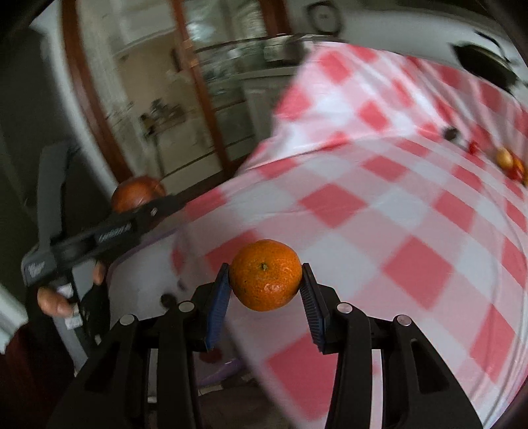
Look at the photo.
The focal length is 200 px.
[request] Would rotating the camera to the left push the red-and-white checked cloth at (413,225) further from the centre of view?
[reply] Yes.
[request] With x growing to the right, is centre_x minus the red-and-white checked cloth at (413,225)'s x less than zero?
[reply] Yes.
